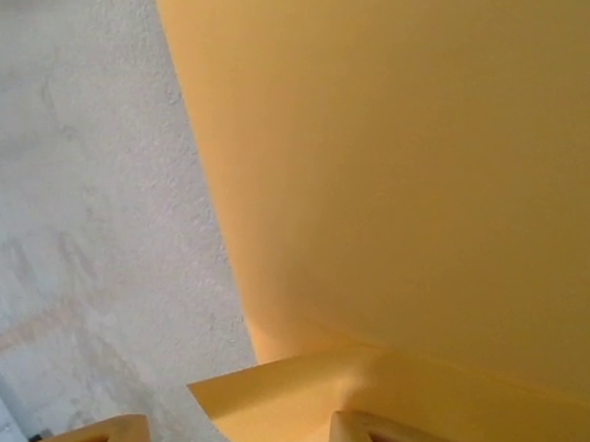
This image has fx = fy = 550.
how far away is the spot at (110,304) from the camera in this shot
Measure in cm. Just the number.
17.3

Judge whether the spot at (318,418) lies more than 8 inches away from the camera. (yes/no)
no

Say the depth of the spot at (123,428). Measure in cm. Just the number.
8.0

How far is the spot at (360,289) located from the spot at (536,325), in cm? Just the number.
2.6

